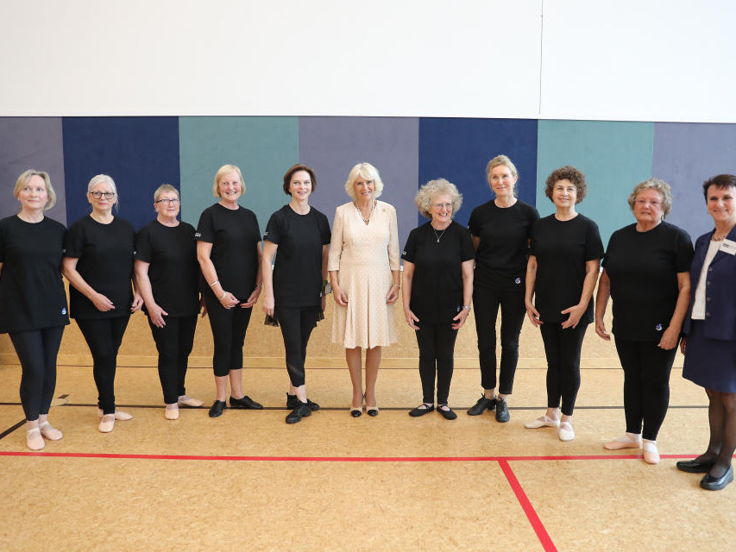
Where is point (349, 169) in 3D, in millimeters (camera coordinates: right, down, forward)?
(-171, -965, 4866)

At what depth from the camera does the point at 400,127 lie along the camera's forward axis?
4828 millimetres

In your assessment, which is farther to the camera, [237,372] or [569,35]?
[569,35]

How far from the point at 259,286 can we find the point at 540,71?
3204 mm

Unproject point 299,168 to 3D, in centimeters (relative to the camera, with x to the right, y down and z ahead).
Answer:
(-44, -69, 345)

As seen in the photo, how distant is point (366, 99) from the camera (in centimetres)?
481

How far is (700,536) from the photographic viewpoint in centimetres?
225

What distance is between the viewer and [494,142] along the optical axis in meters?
4.85

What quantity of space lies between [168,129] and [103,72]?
751 millimetres

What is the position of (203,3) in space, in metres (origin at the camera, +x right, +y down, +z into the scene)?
(-1.44, -2.39, 4.72)

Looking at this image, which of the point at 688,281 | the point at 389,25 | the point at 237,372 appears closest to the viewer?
the point at 688,281

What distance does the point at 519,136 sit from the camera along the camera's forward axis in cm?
485

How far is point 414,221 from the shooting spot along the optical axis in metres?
4.92

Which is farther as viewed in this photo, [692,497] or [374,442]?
[374,442]

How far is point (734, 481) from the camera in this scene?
2.74 m

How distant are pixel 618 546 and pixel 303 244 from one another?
235 cm

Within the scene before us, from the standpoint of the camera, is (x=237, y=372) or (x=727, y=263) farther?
(x=237, y=372)

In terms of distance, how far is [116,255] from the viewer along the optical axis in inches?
131

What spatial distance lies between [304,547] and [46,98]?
4582 mm

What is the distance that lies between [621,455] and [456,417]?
103cm

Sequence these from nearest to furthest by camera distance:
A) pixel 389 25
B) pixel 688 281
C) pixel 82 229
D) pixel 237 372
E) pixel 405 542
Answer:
pixel 405 542, pixel 688 281, pixel 82 229, pixel 237 372, pixel 389 25

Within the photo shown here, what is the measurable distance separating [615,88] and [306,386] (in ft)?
12.5

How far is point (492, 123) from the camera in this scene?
484 cm
